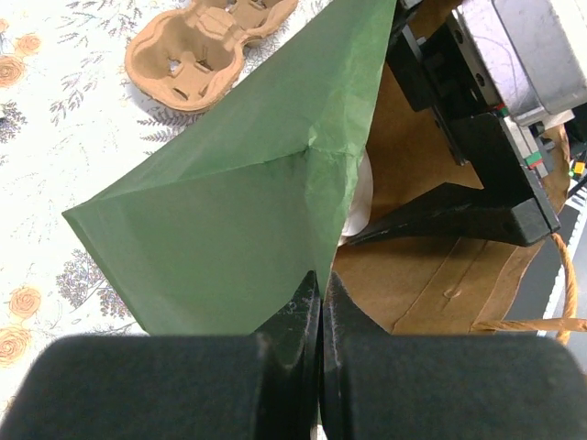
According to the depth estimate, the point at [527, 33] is 9.9 centimeters from the camera.
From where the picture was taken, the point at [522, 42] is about 10.1 centimeters away.
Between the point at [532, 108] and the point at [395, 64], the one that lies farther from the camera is the point at [395, 64].
